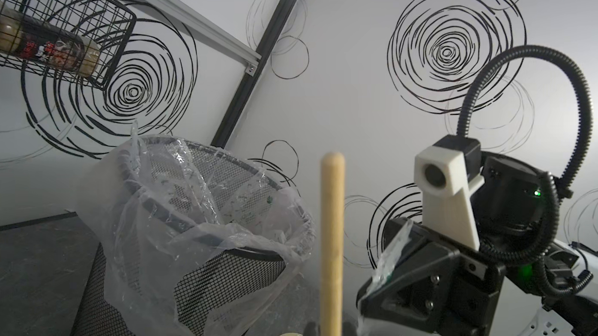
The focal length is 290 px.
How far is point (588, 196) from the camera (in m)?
0.67
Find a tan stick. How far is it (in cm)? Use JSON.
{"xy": [331, 225], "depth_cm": 6.2}
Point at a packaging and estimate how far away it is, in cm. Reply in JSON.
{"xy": [143, 202], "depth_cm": 24.1}
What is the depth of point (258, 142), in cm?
86.4
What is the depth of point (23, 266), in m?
0.42
